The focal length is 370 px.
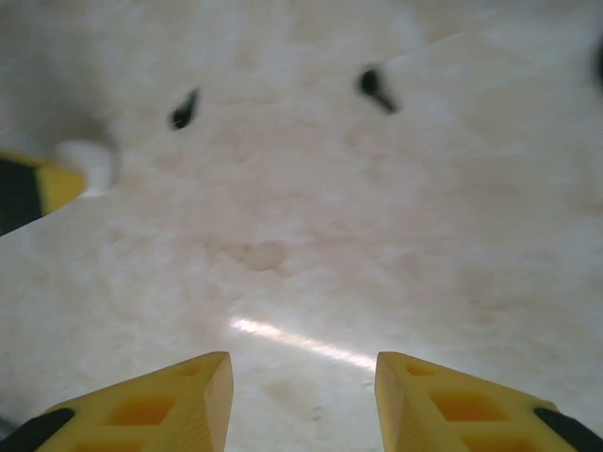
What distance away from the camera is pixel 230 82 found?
27.6 centimetres

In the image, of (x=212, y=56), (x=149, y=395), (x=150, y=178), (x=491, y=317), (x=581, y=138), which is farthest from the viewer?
(x=150, y=178)

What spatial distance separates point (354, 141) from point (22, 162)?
22.9cm

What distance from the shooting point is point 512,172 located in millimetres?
227

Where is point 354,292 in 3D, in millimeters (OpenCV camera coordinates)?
(39, 46, 273)

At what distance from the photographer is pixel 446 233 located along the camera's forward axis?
0.25 m

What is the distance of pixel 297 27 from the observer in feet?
0.83

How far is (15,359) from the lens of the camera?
1.354 ft

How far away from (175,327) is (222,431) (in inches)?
10.50

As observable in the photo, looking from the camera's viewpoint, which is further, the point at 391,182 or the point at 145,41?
the point at 145,41

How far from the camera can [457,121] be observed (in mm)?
232

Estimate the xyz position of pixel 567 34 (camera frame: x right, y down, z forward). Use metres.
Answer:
(0.150, -0.111, 0.207)

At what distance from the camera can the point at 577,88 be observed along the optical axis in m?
0.21

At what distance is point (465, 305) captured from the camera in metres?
0.25

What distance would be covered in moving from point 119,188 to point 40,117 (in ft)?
0.36

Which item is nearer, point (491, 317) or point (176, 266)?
point (491, 317)

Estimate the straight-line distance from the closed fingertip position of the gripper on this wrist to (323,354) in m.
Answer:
0.21

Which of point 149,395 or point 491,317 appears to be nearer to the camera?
point 149,395

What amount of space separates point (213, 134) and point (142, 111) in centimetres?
7.0

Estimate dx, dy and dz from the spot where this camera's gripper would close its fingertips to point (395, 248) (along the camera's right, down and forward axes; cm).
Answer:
(6.4, -2.3, 16.5)

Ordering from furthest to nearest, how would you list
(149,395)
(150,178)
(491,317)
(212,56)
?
1. (150,178)
2. (212,56)
3. (491,317)
4. (149,395)

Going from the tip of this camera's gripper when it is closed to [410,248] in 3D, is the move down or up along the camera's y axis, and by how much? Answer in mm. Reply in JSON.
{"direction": "up", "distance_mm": 23}

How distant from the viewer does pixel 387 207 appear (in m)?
0.26

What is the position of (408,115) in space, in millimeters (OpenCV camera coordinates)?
(70, -75, 241)

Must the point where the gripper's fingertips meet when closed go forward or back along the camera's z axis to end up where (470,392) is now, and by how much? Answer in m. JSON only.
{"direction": "back", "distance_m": 0.023}

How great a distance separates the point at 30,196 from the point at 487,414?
30.2 centimetres
